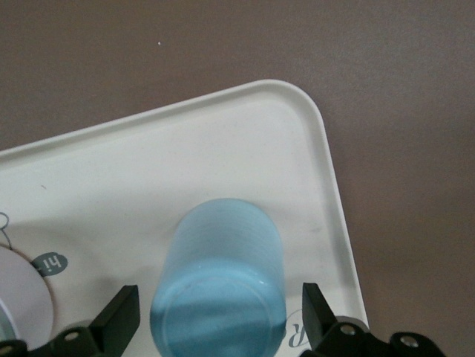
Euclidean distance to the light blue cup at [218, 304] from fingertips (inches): 2.1
